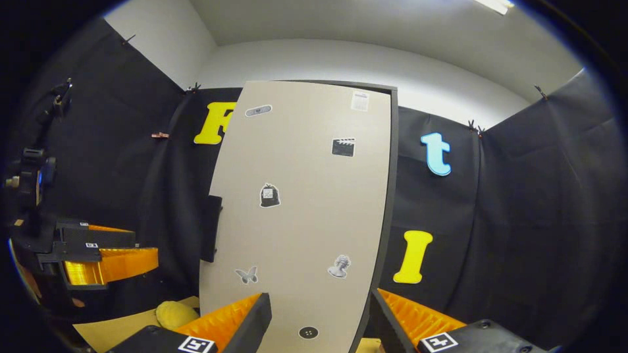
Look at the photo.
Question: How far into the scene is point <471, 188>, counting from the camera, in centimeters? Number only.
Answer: 79.9

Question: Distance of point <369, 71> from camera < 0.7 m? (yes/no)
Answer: No.

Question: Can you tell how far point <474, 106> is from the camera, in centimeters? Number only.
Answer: 99.2

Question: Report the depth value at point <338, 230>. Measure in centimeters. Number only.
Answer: 32.8

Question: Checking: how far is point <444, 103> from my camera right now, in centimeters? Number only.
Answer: 100.6

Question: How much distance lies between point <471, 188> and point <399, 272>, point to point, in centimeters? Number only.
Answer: 56.3

